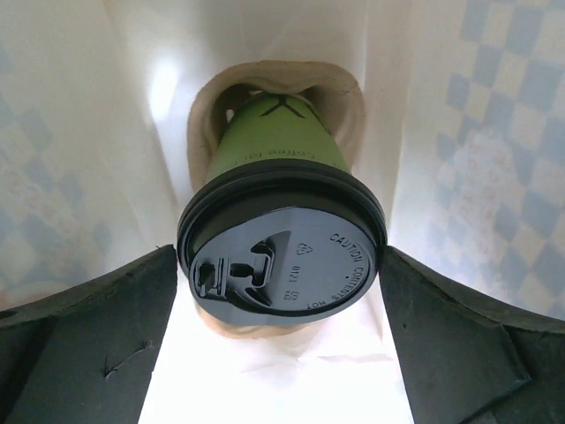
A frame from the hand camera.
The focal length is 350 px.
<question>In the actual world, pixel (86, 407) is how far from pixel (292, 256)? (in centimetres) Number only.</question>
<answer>7.5</answer>
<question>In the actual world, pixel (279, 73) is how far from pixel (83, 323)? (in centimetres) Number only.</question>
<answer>15.9</answer>
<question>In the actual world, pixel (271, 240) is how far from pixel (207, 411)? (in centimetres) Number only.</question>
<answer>18.6</answer>
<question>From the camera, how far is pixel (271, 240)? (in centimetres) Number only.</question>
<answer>12.4</answer>
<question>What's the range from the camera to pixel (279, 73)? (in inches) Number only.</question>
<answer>7.7</answer>
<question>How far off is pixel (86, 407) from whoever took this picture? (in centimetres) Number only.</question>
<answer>8.4</answer>
